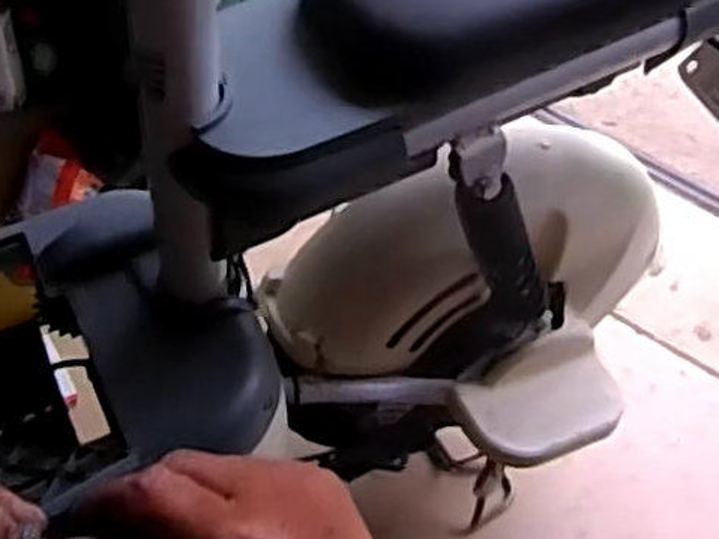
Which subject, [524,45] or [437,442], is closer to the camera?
[524,45]

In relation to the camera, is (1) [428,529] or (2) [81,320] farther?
(1) [428,529]

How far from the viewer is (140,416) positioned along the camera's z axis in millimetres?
643

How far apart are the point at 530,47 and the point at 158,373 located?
1.114ft

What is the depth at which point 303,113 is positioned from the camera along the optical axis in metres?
0.581

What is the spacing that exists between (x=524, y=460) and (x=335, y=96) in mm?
379

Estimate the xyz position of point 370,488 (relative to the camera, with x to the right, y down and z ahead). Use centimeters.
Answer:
(1.1, 24.3, 105.2)

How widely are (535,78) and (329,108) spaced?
13.8 cm

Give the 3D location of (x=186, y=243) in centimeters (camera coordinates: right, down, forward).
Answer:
(-12.1, -1.8, 64.6)

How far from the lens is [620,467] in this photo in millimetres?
1100

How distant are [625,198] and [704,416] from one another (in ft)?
1.555

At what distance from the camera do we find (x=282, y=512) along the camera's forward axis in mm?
348

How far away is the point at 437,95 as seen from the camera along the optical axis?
0.564 metres

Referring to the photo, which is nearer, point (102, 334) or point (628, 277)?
point (102, 334)

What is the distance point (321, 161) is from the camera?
58.0cm

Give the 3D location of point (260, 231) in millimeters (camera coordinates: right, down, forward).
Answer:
(-68, -26, 638)

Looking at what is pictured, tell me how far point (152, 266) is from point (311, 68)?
212mm

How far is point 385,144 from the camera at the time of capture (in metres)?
0.572

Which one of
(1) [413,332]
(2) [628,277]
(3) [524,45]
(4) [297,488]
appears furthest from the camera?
(2) [628,277]

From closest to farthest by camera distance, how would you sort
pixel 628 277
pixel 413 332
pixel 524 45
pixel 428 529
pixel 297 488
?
pixel 297 488
pixel 524 45
pixel 413 332
pixel 628 277
pixel 428 529

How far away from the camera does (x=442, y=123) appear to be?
579 mm

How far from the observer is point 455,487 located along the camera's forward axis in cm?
105.0

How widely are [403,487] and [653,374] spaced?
365mm
